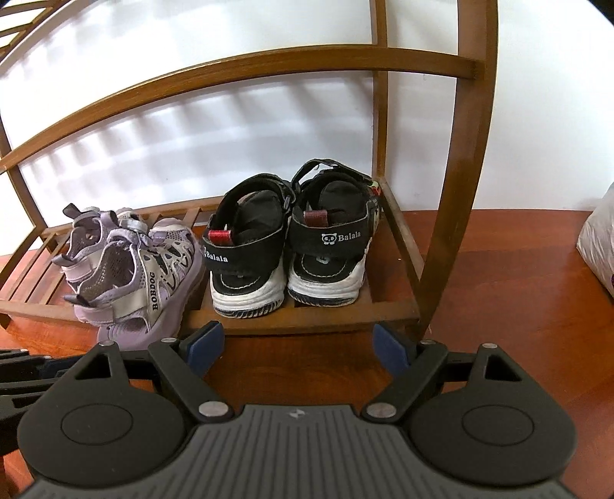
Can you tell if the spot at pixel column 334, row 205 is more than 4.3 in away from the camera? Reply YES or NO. YES.
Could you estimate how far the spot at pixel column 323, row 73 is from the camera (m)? About 0.299 m.
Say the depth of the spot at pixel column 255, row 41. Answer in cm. About 26.5 cm.
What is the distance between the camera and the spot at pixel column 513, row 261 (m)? About 0.329 m.
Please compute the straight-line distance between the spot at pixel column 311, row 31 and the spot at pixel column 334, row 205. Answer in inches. About 8.8 in.
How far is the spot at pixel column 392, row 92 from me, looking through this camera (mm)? About 306 mm.
